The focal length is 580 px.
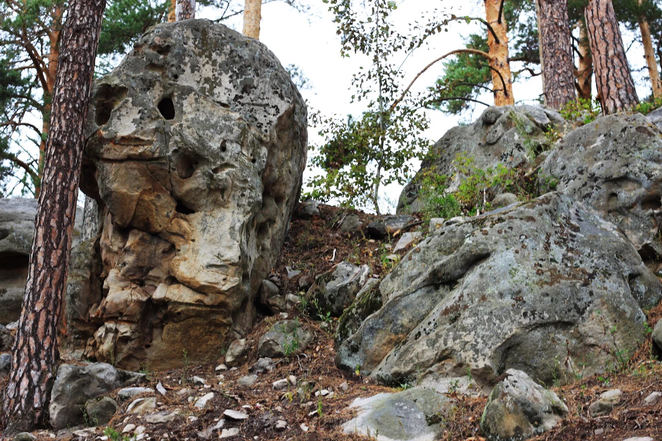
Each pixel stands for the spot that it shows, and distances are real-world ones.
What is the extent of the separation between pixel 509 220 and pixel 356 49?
6.63 m

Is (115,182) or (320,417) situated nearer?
(320,417)

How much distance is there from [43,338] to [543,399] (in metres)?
4.80

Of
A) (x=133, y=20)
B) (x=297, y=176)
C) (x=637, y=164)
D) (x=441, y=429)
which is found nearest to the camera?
(x=441, y=429)

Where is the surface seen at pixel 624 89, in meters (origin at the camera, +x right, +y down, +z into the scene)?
(4.72, -2.12, 9.30)

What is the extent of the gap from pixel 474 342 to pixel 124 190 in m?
4.29

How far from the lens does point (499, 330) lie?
195 inches

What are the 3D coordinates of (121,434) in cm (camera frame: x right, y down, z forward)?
(-177, 182, 491)

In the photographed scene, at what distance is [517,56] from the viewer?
58.4 ft

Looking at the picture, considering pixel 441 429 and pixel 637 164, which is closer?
pixel 441 429

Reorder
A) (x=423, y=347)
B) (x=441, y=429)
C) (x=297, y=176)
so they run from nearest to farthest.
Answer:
(x=441, y=429) < (x=423, y=347) < (x=297, y=176)

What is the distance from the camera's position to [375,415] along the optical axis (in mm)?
4430

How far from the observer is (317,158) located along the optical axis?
11.0 m

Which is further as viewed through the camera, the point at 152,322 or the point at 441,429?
the point at 152,322

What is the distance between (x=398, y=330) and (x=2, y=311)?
6.71m

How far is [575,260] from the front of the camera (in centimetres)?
539

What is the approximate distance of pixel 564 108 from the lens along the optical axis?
11023 mm

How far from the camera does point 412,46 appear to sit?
1145 cm

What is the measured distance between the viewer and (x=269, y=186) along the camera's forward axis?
26.7ft

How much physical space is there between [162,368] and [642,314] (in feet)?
16.3

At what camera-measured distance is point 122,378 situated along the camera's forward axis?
19.8ft

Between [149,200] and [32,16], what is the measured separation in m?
8.33

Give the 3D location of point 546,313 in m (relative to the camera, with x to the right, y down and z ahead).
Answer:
(1.86, 0.80, 4.99)
